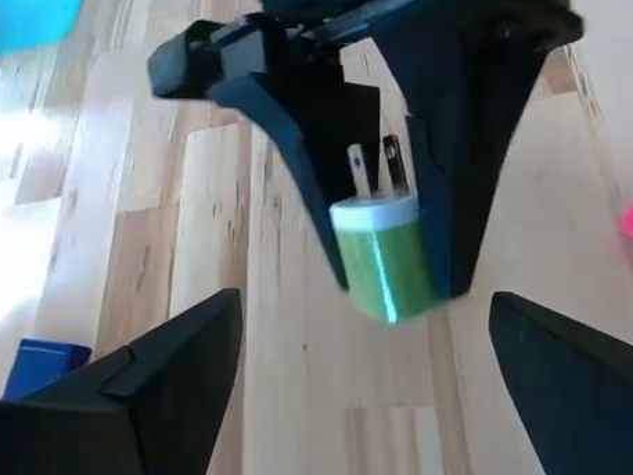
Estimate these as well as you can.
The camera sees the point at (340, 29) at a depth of 5.1 inches.
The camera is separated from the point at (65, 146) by 12.1 inches.
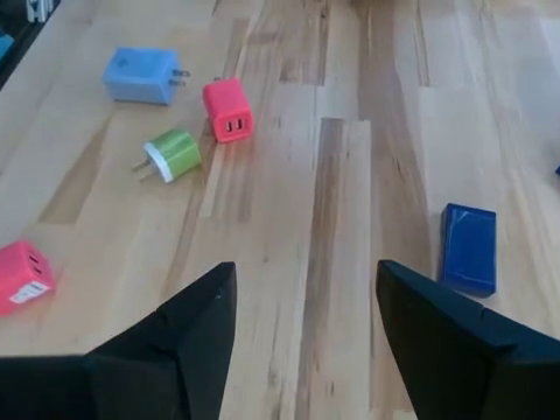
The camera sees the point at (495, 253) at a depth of 10.0 inches.
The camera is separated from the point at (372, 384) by 9.1 inches.
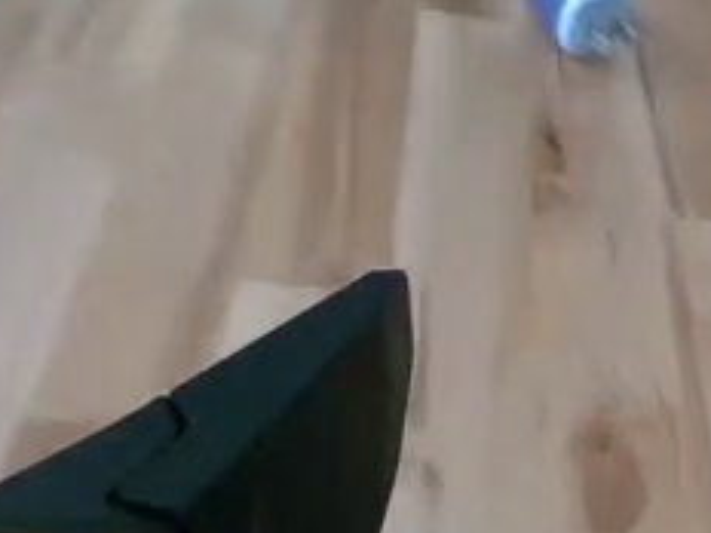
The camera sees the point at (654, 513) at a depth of 10.2 inches.
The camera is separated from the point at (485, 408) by 11.0 inches.
